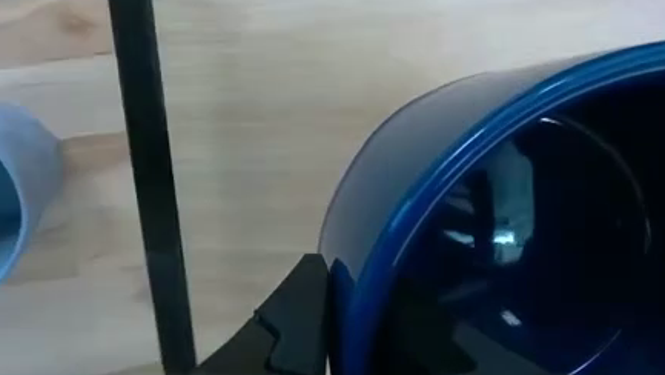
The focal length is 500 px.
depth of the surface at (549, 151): 15 cm
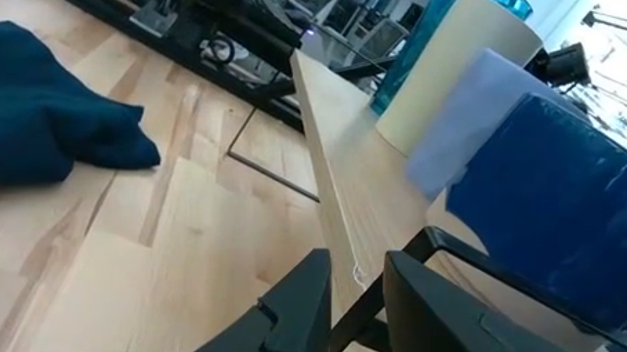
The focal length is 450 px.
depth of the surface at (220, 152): 48 cm
